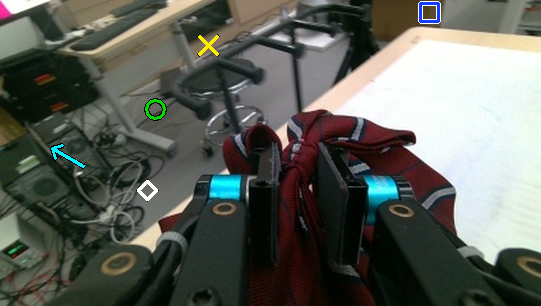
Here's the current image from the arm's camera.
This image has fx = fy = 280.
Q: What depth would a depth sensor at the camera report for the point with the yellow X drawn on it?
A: around 2.70 meters
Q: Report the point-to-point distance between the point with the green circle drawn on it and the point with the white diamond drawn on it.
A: around 0.87 meters
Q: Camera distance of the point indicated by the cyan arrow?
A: around 1.27 meters
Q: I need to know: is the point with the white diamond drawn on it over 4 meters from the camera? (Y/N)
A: N
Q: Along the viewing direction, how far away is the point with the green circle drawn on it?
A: around 2.08 meters
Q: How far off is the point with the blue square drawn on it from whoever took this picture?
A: around 1.81 meters
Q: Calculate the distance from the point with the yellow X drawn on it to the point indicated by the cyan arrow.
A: around 1.81 meters
